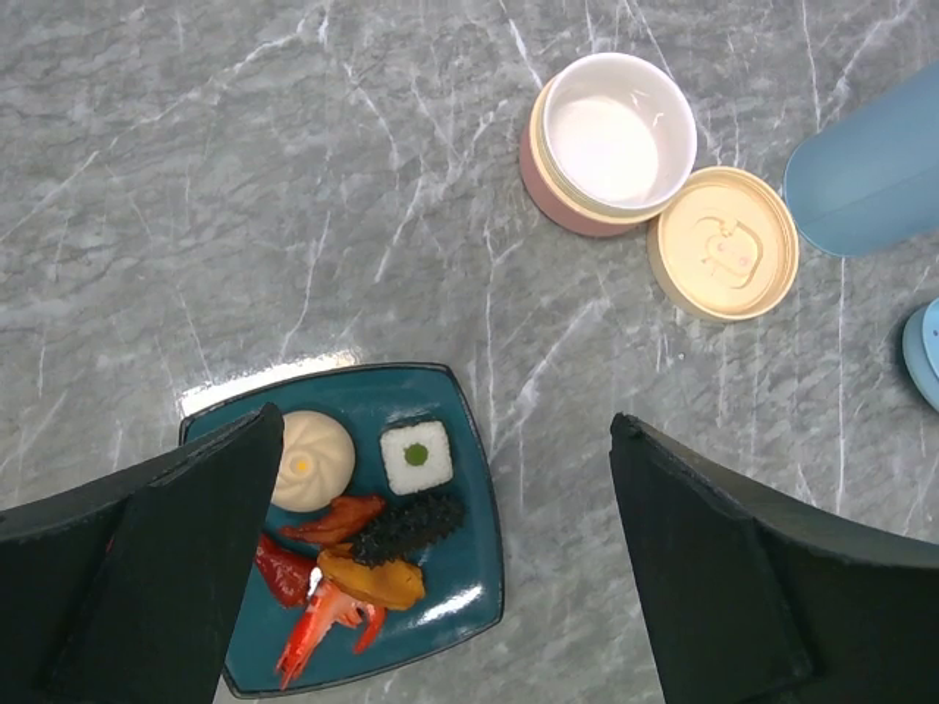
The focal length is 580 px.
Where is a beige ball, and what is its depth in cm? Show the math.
Location: (317, 461)
Edges: (308, 510), (324, 413)
Apparent span = √((324 - 308)² + (510 - 413)²) = 98 px
Real span ≈ 5.7 cm
Depth = focal length × real span / apparent span = 580 × 5.7 / 98 = 33.7 cm
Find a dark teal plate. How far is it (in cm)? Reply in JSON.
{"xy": [370, 399], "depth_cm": 36.7}
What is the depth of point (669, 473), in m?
0.106
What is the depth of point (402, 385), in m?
0.368
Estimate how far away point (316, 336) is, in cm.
38.2
